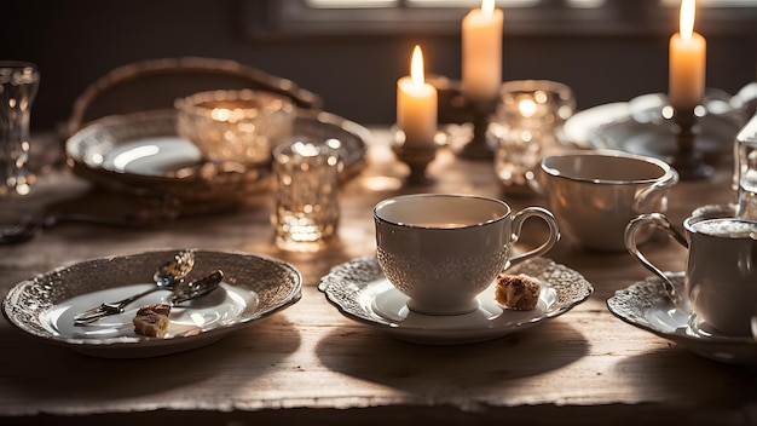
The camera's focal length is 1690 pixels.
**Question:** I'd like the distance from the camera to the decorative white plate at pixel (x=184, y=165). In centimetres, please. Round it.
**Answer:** 133 cm.

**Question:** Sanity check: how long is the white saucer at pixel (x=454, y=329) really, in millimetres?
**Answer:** 149 mm.

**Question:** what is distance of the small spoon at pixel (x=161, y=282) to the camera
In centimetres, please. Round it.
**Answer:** 102 cm.

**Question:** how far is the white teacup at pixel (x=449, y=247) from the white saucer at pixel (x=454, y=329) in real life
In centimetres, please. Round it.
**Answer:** 5 cm.

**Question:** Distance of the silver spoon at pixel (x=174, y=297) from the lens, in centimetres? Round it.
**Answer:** 99 cm.

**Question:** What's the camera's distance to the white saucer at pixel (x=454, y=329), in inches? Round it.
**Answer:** 36 in.

